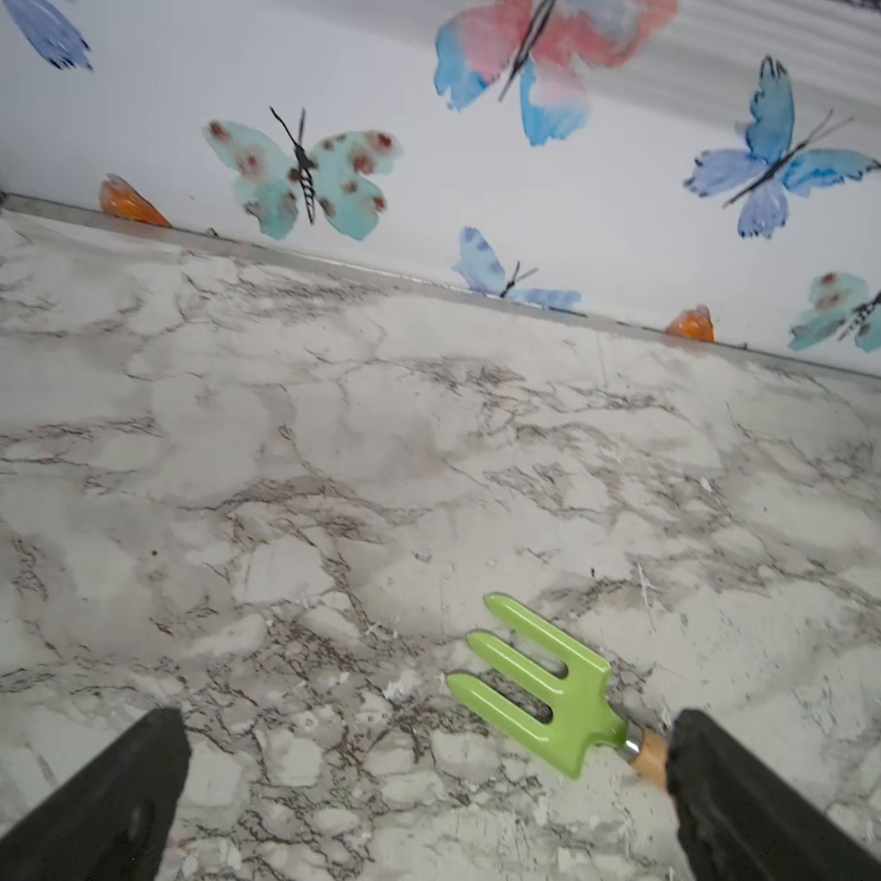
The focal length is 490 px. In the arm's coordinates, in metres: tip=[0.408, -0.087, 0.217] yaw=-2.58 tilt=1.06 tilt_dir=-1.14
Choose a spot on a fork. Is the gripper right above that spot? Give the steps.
Fork: pixel (547, 694)
Spot straight below the gripper: (333, 768)
Error right in the picture: about 0.124 m
Error up in the picture: about 0.037 m
Picture right, in the arm's axes = (cos(yaw), sin(yaw)) = (cos(-2.58), sin(-2.58)) = (-0.846, -0.533)
Picture up, in the arm's axes = (-sin(yaw), cos(yaw)) = (0.533, -0.846)
Move = error right * picture right + error up * picture up = 0.124 * (-0.846, -0.533) + 0.037 * (0.533, -0.846) = (-0.085, -0.097) m
Target = tip + move = (0.408, -0.087) + (-0.085, -0.097) = (0.323, -0.184) m
Distance to move = sqrt((-0.085)^2 + (-0.097)^2) = 0.129 m
Lined up (within 0.02 m)? 0.129 >= 0.02, so no
